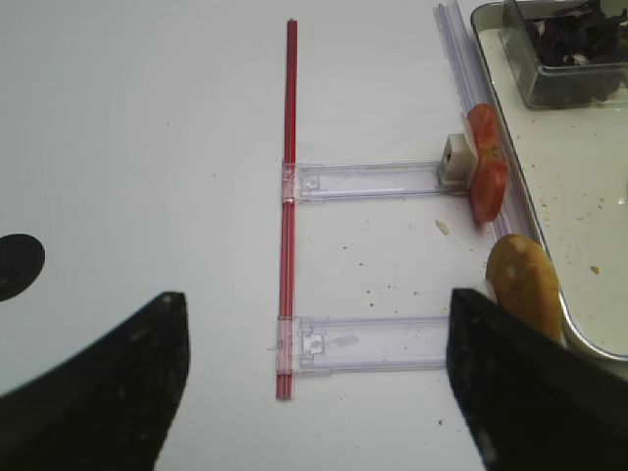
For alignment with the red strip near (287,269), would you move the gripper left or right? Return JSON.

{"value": "left"}

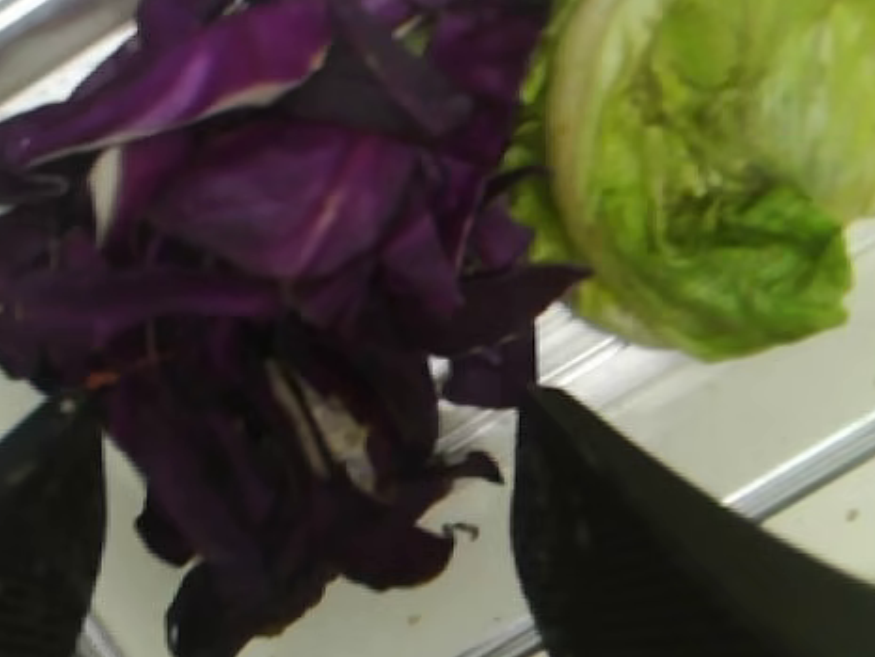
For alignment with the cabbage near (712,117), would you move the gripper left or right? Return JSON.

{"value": "right"}

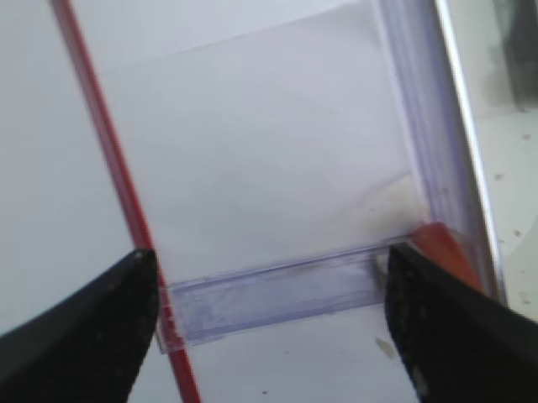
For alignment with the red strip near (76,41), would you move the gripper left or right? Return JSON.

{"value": "left"}

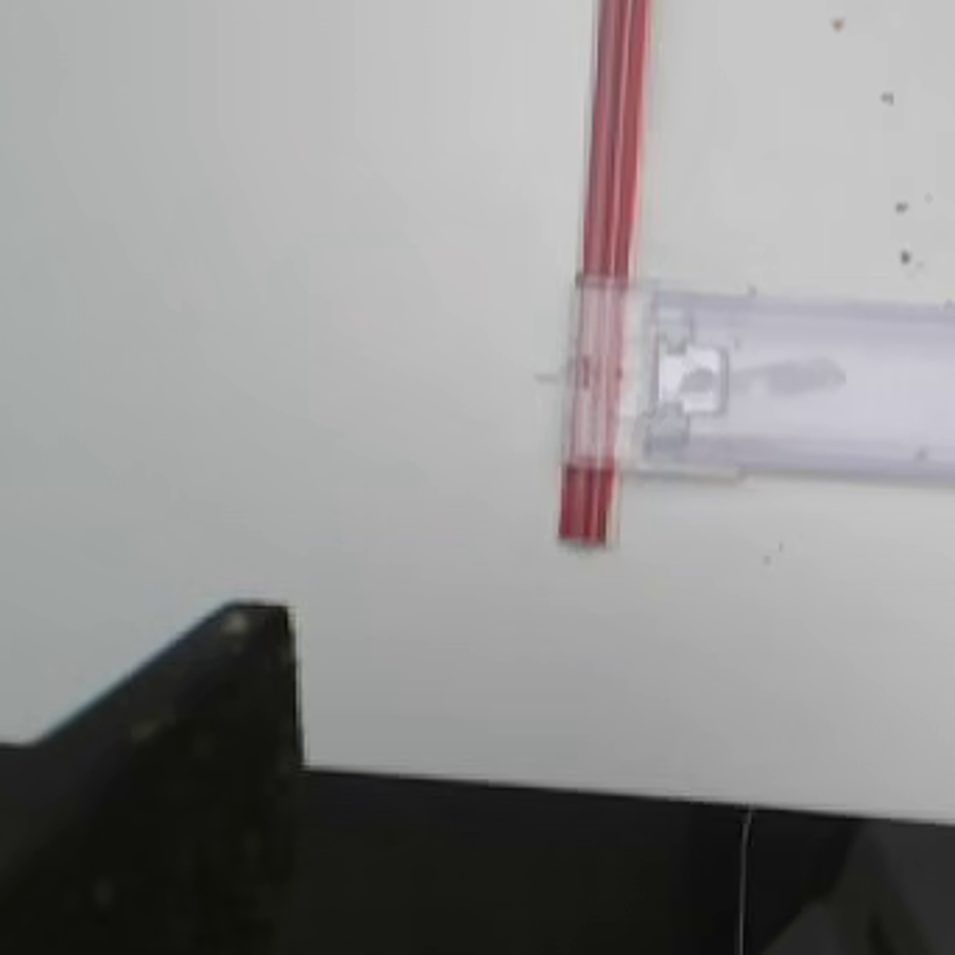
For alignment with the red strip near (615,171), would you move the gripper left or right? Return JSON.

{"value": "left"}

